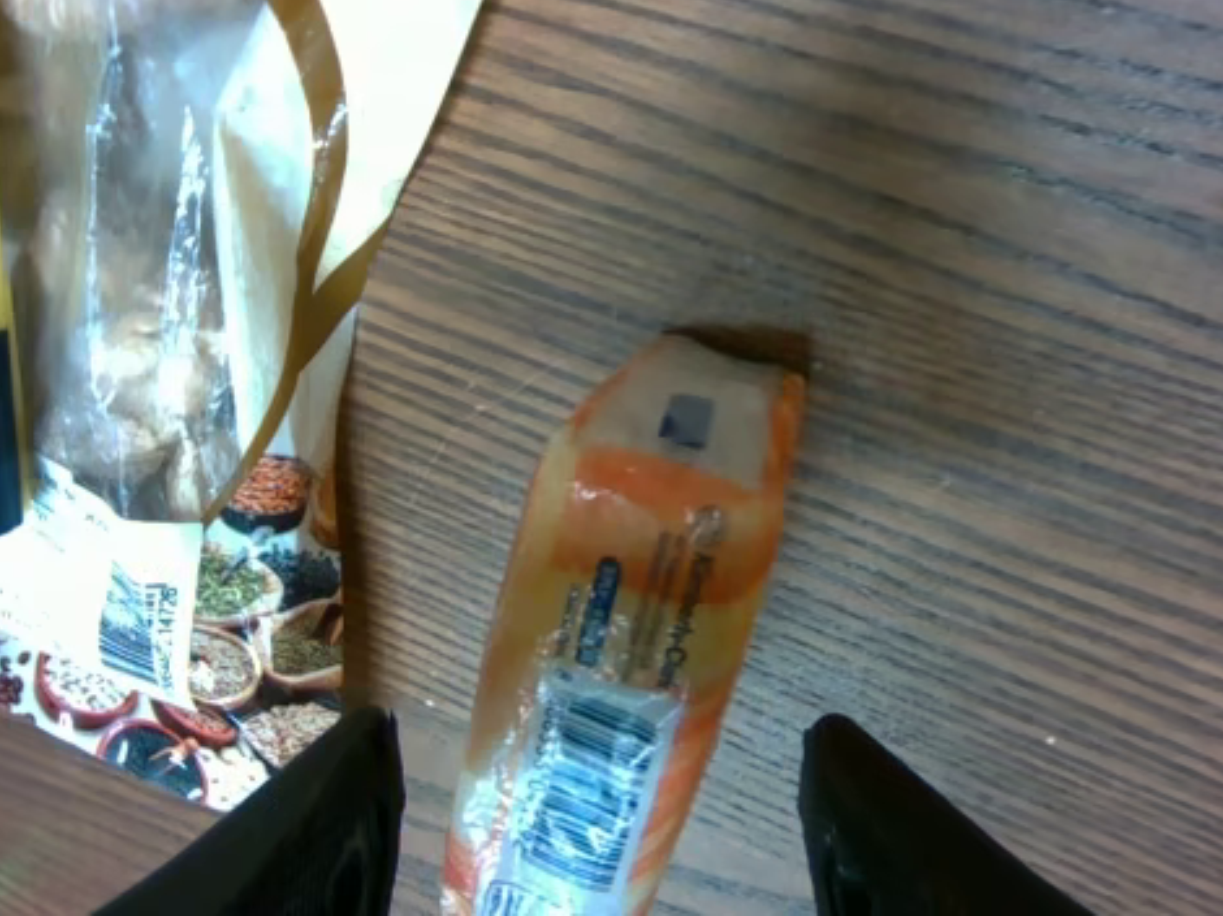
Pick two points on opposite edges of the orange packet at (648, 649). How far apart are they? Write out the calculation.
Physical span ≈ 2.7 cm
Endpoints: (499, 605), (735, 676)
Span in the image = √((735 - 499)² + (676 - 605)²) = 246 px
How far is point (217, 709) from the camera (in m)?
0.149
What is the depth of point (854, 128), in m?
0.116
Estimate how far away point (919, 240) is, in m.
0.118
